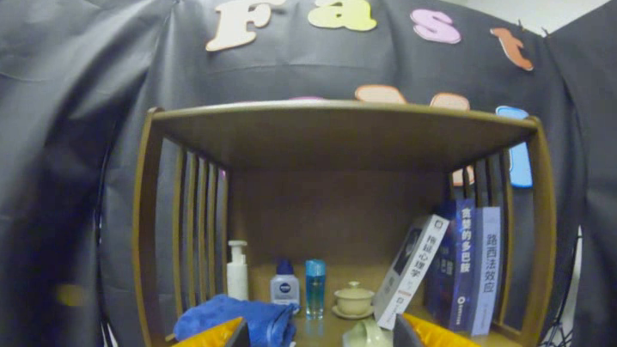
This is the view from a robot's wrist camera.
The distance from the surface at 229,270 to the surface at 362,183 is 0.373 m.
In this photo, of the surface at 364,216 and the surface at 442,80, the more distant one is the surface at 442,80.
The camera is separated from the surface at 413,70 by 0.810 m.
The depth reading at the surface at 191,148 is 0.461 m.
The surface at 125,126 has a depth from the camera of 0.673 m.
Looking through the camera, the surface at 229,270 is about 0.528 m away.
